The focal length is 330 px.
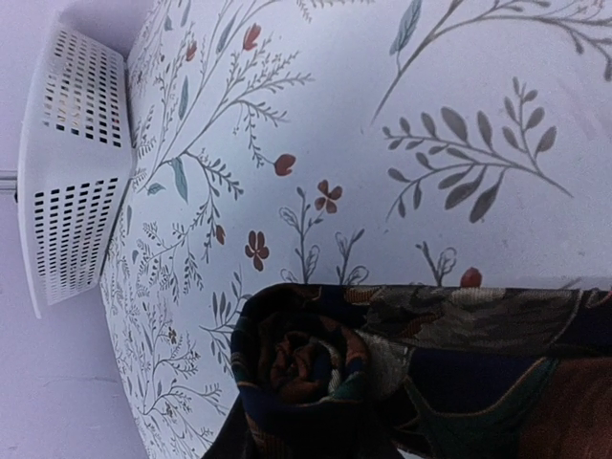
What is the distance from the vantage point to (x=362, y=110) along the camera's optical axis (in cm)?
10.1

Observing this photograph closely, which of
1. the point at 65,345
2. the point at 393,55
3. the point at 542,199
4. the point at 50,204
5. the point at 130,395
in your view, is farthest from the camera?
the point at 65,345

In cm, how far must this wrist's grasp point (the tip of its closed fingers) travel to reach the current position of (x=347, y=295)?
3.3

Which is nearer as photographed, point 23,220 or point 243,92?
point 243,92

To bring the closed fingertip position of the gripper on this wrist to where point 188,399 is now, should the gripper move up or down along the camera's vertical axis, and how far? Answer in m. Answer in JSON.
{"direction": "down", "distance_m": 0.077}

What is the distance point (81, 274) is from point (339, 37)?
0.407m

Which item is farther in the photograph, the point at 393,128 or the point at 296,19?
the point at 296,19

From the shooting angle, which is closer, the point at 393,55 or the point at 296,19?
the point at 393,55

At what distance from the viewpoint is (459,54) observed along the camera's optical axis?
7.7cm

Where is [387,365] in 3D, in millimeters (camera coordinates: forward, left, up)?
(80, -23, -38)

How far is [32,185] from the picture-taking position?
18.2 cm

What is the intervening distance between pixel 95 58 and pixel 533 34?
378mm

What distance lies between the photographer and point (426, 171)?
87mm

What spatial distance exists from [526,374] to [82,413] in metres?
0.546

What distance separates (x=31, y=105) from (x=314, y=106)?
228mm

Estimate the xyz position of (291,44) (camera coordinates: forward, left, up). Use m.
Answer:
(0.124, 0.005, 0.077)

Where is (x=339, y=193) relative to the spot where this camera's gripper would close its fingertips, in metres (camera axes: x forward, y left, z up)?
(0.015, -0.012, 0.062)

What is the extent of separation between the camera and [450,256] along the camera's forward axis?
82mm

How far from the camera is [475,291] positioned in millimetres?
76

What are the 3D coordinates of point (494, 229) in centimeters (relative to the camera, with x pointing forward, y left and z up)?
(7.3, -4.9, -0.1)

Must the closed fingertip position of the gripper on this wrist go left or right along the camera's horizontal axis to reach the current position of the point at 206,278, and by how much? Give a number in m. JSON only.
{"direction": "left", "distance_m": 0.054}

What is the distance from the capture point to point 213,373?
0.176 m

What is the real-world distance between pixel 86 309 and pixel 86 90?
348mm

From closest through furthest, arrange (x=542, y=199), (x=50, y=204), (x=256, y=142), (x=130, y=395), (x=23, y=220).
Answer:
(x=542, y=199)
(x=256, y=142)
(x=23, y=220)
(x=50, y=204)
(x=130, y=395)

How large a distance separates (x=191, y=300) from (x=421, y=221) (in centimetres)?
15.2

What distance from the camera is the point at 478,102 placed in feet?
0.245

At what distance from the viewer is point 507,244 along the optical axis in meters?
0.071
